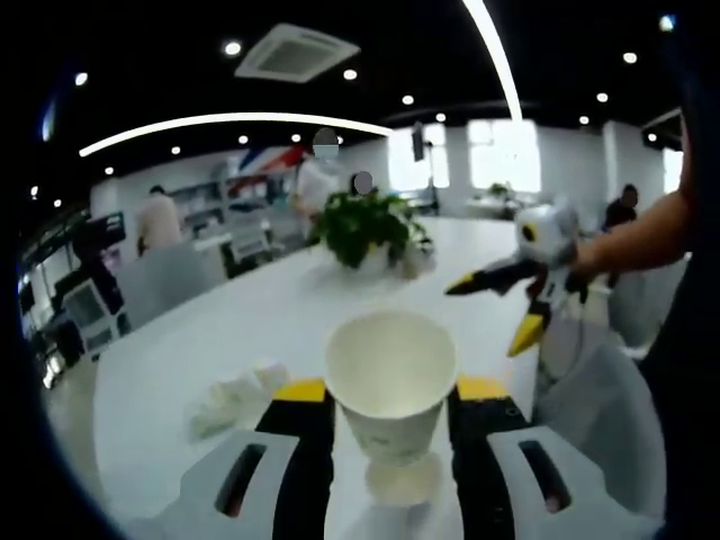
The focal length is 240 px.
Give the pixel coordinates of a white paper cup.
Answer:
(390, 377)

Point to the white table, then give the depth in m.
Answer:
[259,315], 0.639 m

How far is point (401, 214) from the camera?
0.74m

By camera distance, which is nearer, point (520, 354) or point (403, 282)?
point (520, 354)

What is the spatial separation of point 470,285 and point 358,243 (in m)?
0.46

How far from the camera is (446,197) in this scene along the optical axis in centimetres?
544.1

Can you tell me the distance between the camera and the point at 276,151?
16.297 feet

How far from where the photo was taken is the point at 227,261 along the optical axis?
2.36 m

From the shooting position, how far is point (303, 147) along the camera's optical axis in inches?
216.46

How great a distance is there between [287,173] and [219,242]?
3795 mm

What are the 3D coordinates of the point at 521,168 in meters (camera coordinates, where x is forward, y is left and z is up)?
(4.234, -3.021, 2.378)

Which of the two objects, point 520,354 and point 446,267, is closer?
point 520,354

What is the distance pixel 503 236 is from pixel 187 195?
523.6 centimetres

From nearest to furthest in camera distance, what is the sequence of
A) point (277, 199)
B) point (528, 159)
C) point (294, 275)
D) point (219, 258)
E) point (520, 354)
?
1. point (520, 354)
2. point (294, 275)
3. point (219, 258)
4. point (528, 159)
5. point (277, 199)

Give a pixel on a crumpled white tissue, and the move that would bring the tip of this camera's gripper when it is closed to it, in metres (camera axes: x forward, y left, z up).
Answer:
(231,398), offset (0.155, 0.234, -0.139)

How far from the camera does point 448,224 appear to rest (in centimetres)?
164.4

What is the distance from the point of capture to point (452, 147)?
4.90 meters

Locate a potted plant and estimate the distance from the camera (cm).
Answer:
(366, 225), 69.7 cm

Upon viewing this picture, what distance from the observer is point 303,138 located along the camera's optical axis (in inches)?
209.34

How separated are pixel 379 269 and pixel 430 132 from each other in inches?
219.35

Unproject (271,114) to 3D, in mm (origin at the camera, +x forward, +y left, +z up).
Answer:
(2881, 1805, 2613)
